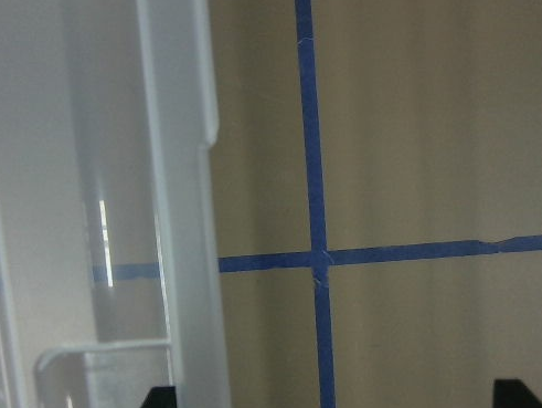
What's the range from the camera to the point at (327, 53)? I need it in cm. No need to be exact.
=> 31 centimeters
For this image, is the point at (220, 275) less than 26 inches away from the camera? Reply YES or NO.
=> YES
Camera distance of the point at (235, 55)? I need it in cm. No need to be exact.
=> 32 centimeters
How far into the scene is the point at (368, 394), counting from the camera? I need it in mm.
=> 338 millimeters
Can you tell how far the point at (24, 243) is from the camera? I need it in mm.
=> 332 millimeters
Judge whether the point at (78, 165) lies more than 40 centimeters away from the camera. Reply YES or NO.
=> NO
